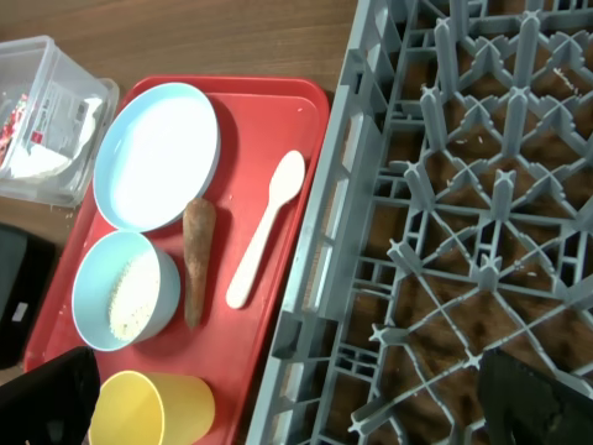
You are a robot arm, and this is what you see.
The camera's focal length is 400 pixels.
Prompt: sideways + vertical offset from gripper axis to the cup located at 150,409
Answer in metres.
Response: Left 0.124 m / down 0.230 m.

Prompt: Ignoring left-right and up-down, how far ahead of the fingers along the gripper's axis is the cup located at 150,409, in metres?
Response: 0.182 m.

